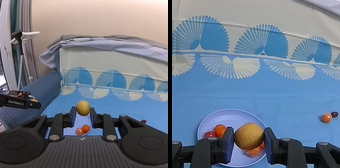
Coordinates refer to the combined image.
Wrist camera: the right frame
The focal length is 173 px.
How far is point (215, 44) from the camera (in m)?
0.75
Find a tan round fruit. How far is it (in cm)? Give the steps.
Pixel: (249, 135)
Endpoints: (236, 145), (262, 129)
Size in the image = √((262 - 236)² + (145 - 129)²) = 31 px
Physical size ≈ 2.5 cm
Depth = focal length × physical size / size in the image = 173 × 2.5 / 31 = 14.0 cm
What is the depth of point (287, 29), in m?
0.80
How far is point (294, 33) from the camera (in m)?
0.82
